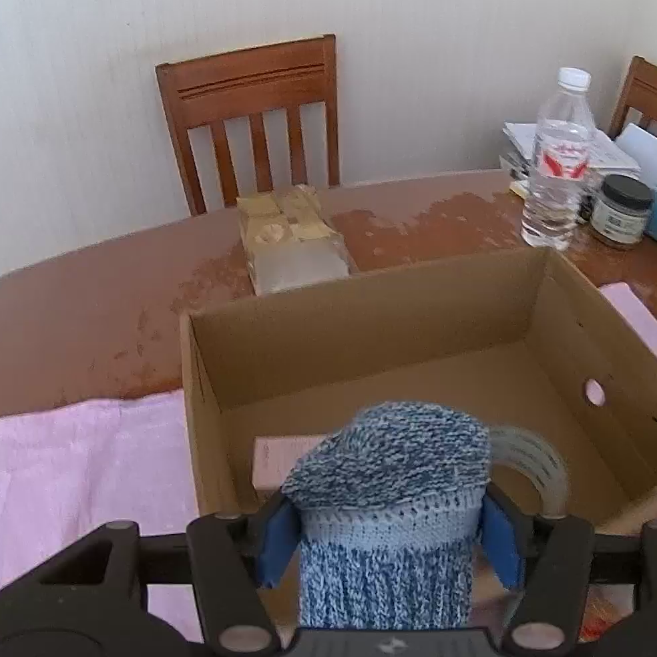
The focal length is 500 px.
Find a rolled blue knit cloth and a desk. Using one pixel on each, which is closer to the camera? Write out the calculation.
Rolled blue knit cloth: at (390, 493), depth ≈ 12.0 cm
Desk: at (84, 298), depth ≈ 47.8 cm
Compare the depths: 12.0 < 47.8
Closer: rolled blue knit cloth
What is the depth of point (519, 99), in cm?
115.4
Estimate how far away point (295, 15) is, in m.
0.829
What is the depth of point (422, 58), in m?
0.997
